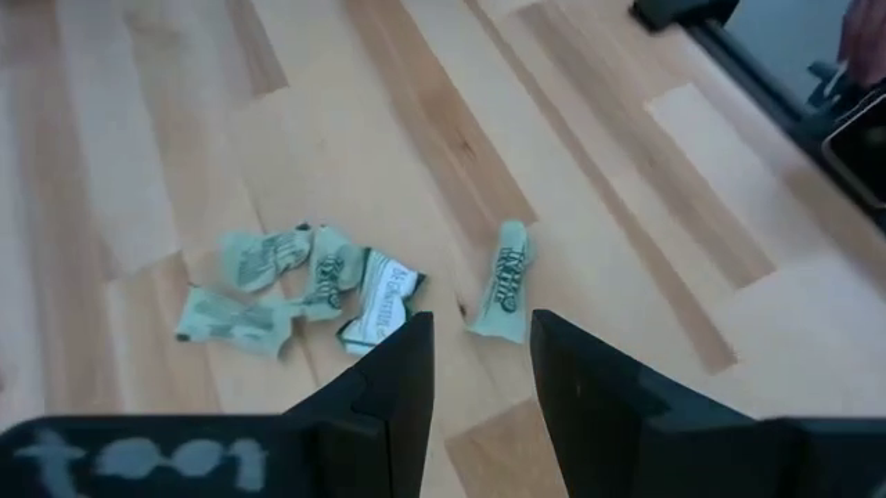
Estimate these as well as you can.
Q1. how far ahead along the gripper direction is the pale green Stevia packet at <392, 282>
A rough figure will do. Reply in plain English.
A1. The approach depth from the fingertips to the pale green Stevia packet at <392, 282> is about 4in.

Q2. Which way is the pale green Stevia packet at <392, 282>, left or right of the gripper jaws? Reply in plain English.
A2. For alignment with the pale green Stevia packet at <392, 282>, the direction of travel is left.

